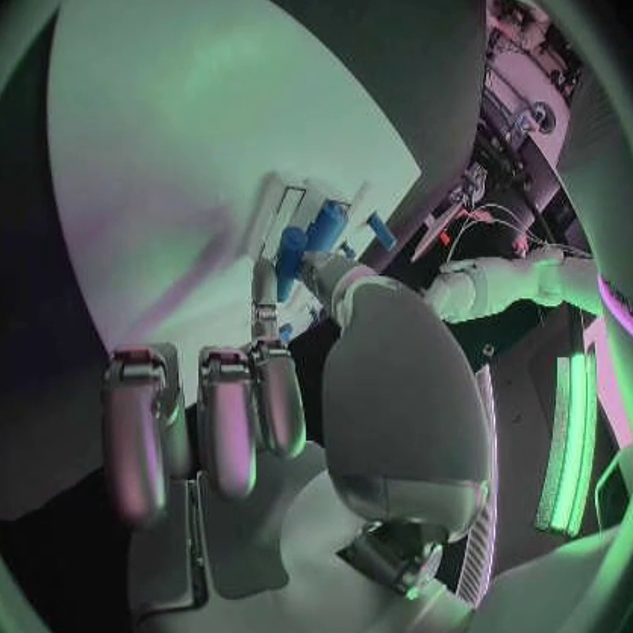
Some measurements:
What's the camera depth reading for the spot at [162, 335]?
Along the camera's viewing axis, the spot at [162, 335] is 13.4cm out.
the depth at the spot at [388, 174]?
The distance from the camera to the spot at [388, 174] is 21.2cm.
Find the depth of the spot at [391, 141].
The spot at [391, 141] has a depth from the camera of 16.8cm.
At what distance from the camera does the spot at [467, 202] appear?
Measured from the camera, the spot at [467, 202] is 123.6cm away.
